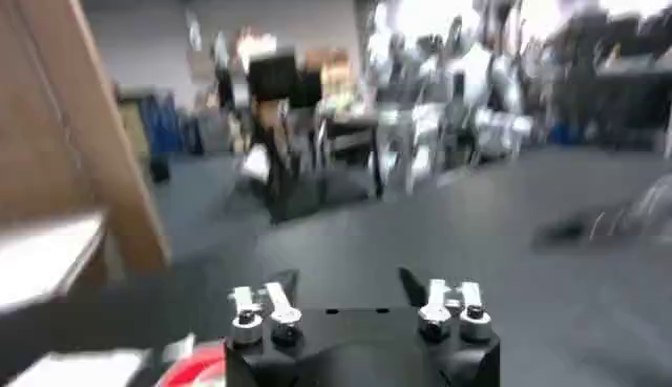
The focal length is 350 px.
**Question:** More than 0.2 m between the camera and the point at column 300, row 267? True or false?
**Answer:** true

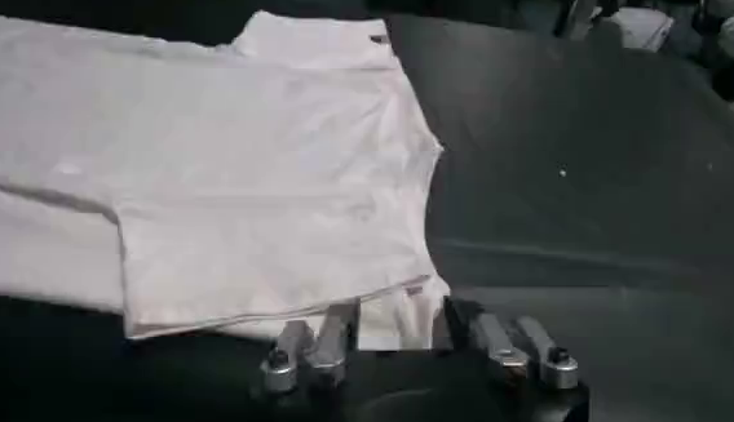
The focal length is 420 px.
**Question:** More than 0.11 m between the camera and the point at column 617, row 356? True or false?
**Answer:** true

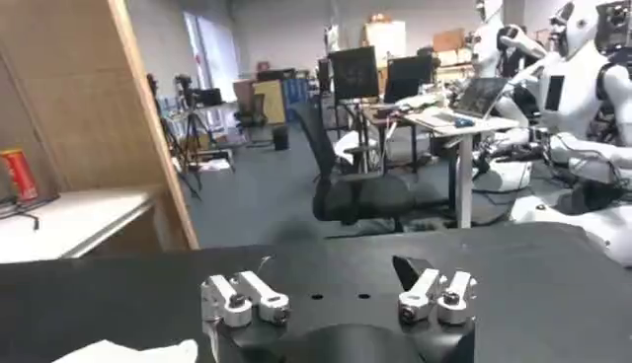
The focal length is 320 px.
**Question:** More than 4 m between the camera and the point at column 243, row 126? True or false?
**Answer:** true

